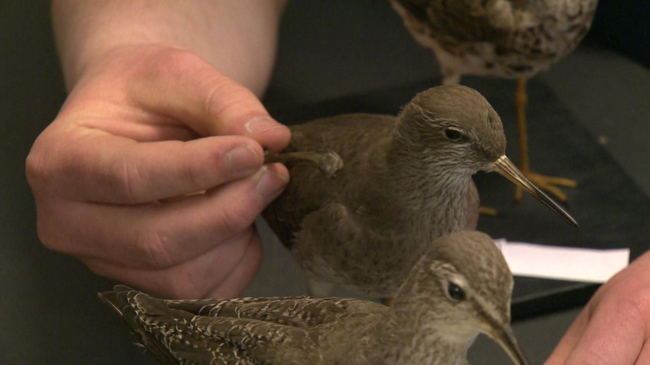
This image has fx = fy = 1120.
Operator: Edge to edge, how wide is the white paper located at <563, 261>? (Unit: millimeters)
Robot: around 14 millimeters
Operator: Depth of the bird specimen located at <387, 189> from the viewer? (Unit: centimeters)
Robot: around 40 centimeters
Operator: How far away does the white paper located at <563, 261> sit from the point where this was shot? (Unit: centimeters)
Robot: around 50 centimeters
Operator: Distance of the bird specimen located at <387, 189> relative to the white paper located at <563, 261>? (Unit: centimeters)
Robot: around 14 centimeters
